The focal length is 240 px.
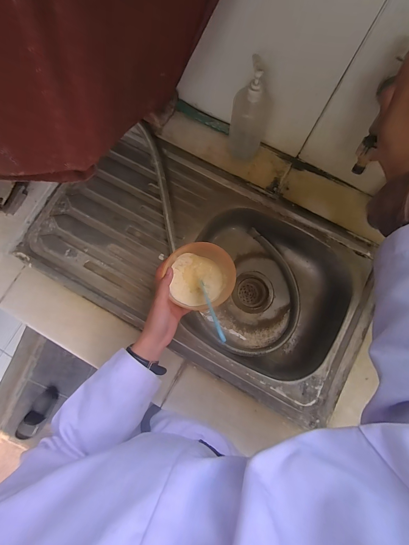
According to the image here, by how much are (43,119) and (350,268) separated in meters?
0.572

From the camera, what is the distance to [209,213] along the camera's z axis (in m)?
0.548

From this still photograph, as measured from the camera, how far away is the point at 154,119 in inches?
21.82

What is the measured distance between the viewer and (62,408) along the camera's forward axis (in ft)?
1.115

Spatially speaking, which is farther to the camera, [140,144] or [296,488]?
[140,144]

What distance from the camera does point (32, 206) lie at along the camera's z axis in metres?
0.542

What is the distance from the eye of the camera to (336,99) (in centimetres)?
39.7

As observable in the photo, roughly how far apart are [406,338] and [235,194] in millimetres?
414

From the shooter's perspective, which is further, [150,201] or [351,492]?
[150,201]

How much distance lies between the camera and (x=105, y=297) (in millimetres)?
505

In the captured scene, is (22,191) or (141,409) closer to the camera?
(141,409)

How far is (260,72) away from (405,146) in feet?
0.819

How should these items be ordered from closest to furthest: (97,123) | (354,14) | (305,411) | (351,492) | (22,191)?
(351,492), (97,123), (354,14), (305,411), (22,191)

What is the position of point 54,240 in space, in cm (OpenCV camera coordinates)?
(-33.4, -7.0, 53.6)

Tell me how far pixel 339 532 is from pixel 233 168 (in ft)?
1.882

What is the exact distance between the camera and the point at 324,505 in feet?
0.609

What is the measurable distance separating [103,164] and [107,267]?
24.2 cm

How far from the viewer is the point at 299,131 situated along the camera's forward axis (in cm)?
49.2

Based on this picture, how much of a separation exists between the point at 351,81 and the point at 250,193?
0.245 metres

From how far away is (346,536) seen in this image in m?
0.164

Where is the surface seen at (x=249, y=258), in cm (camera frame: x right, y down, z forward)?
(12.0, -3.8, 64.5)

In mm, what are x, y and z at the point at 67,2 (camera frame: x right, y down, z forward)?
(-94, -185, 165)

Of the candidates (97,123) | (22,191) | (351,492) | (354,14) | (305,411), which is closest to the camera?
(351,492)
